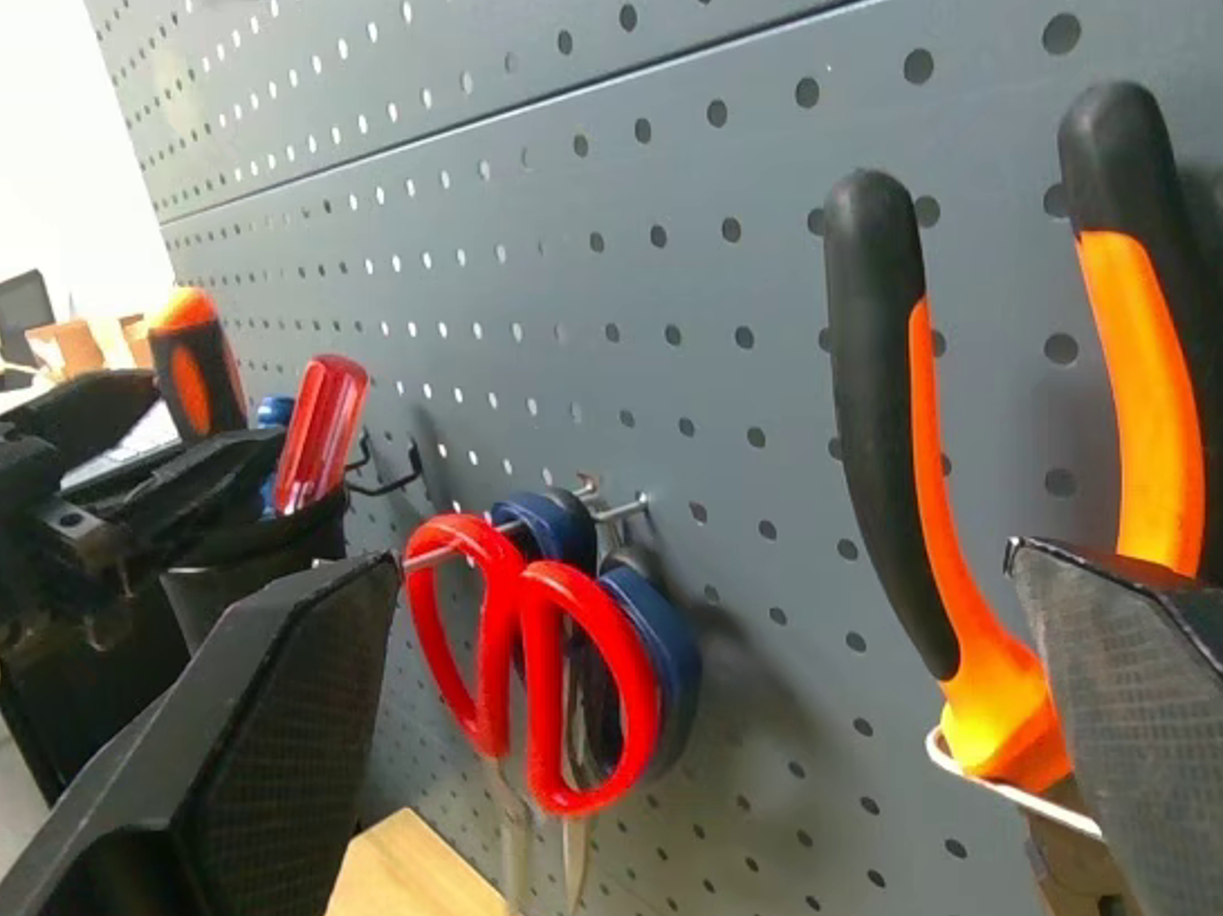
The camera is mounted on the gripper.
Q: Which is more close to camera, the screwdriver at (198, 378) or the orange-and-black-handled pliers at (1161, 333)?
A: The orange-and-black-handled pliers
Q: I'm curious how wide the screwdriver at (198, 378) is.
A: About 2.4 cm
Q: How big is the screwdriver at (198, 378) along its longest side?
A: About 4.8 cm
